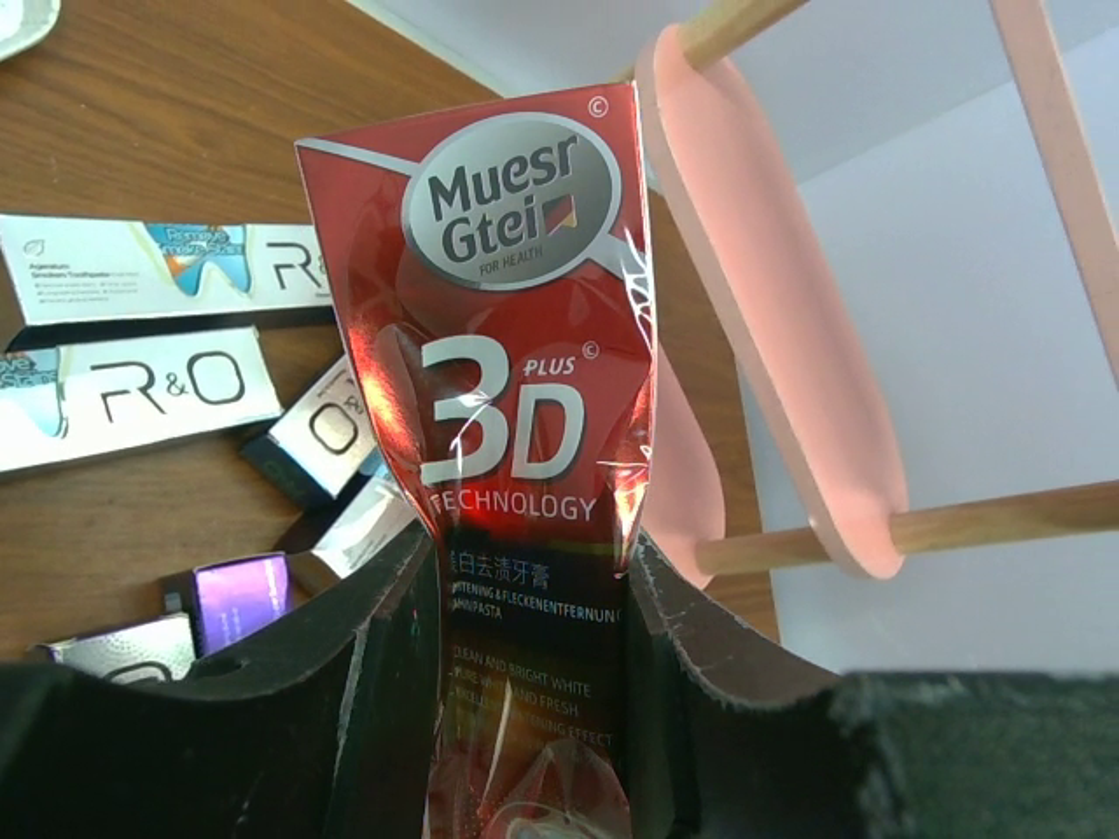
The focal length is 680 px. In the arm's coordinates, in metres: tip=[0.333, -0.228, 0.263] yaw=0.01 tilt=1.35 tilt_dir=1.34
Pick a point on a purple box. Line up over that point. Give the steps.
Purple box: pixel (231, 598)
Going straight down, the gripper lands at: (181, 621)
Error right in the image ≈ 0.016 m
Error up in the image ≈ 0.011 m
Image right, in the arm's axes = (cos(yaw), sin(yaw)) = (cos(0.01), sin(0.01)) = (1.000, 0.010)
Image up, in the arm's axes = (-sin(yaw), cos(yaw)) = (-0.010, 1.000)
Move = error right × image right + error up × image up = 0.016 × (1.000, 0.010) + 0.011 × (-0.010, 1.000) = (0.016, 0.011) m
New position = tip + move = (0.333, -0.228) + (0.016, 0.011) = (0.349, -0.217) m
Distance to move = √(0.016² + 0.011²) = 0.019 m
Lined up before the move (within 0.02 m)? 0.019 < 0.02, so yes
